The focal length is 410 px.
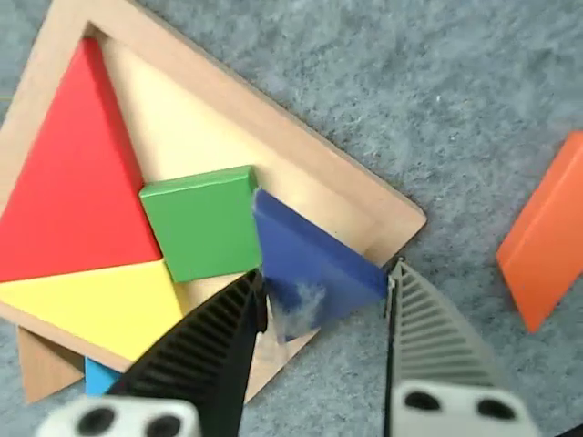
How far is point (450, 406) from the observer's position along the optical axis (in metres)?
0.070

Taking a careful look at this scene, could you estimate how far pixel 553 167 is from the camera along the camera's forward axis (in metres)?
0.127

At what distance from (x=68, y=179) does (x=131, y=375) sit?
2.63 inches

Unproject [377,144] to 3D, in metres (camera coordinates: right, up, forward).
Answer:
(0.026, 0.023, 0.126)

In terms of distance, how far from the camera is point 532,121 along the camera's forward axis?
12.2 cm

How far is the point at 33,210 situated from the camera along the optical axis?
0.127 m

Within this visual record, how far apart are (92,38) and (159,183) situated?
0.043 metres

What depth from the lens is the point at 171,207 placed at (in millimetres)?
125

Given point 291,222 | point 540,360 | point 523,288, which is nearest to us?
point 291,222

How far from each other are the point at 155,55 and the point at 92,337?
103 mm

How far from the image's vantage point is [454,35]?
112mm

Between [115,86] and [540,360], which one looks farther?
[540,360]

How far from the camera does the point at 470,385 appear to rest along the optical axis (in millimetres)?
77

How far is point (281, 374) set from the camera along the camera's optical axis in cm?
17.4

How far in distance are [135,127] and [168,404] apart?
81mm

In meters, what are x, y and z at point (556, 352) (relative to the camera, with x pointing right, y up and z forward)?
(0.107, -0.054, 0.167)

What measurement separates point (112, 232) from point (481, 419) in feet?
0.363

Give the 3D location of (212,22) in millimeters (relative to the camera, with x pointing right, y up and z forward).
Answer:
(-21, 53, 111)

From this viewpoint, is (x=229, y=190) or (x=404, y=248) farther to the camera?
(x=404, y=248)

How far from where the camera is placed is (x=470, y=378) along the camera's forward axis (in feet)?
0.259

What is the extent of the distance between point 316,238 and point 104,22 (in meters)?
0.078

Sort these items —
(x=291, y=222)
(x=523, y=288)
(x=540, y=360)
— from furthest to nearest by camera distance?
(x=540, y=360)
(x=523, y=288)
(x=291, y=222)

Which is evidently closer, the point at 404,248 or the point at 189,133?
the point at 189,133
